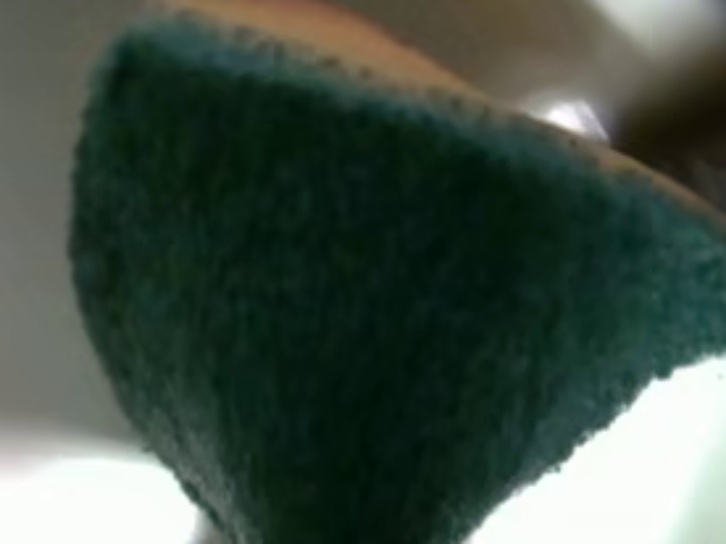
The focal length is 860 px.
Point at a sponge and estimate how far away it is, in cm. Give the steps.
Pixel: (401, 282)
Endpoints: (133, 22), (526, 482)
Apparent span = sqrt((526 - 133)**2 + (482 - 22)**2) = 605 px
Physical span ~ 5.0 cm
Distance from the camera = focal length * physical span / apparent span = 860 * 5.0 / 605 = 7.1 cm
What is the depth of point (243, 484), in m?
0.071
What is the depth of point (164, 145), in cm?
7.0
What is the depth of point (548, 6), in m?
0.096
